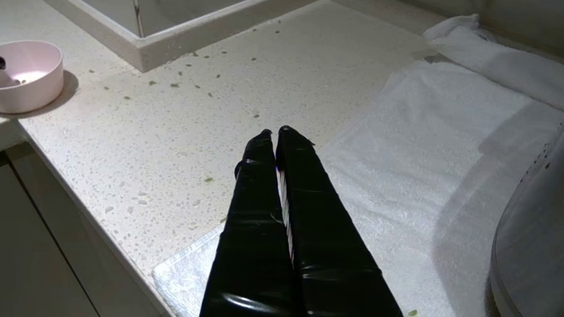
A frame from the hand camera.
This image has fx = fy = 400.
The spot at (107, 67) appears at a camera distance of 567 millimetres.
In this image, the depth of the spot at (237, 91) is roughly 543 millimetres.
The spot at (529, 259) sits 246 millimetres from the camera.
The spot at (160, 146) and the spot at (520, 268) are 360 millimetres apart.
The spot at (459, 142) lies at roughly 483 millimetres from the camera.
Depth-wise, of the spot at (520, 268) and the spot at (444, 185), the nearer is the spot at (520, 268).
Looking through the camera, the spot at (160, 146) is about 453 millimetres away.
